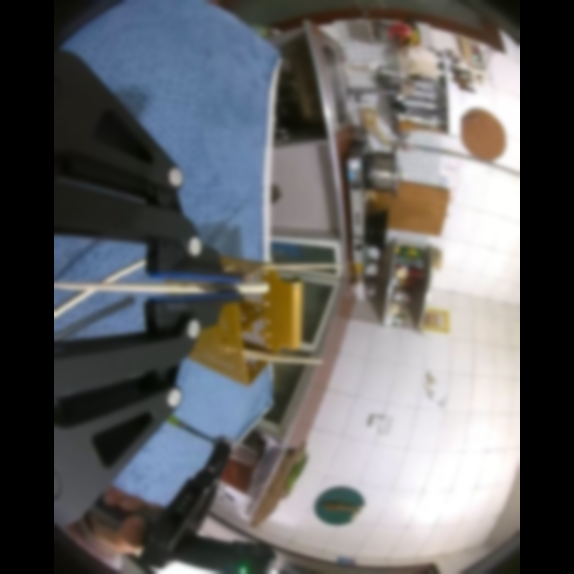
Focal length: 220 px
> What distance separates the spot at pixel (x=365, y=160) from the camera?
Approximately 101.8 centimeters
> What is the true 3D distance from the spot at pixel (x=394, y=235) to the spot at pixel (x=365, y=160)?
Approximately 86.0 centimeters
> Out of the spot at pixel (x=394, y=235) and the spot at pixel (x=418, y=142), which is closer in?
The spot at pixel (x=418, y=142)
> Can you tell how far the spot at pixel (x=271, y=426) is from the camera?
Approximately 95.7 centimeters
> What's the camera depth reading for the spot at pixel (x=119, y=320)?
Approximately 20.8 centimeters
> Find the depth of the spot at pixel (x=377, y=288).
Approximately 200.9 centimeters
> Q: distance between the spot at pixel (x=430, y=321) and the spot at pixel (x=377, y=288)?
Approximately 61.1 centimeters
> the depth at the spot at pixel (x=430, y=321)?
Approximately 171.3 centimeters
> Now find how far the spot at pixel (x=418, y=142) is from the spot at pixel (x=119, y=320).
Approximately 162.2 centimeters
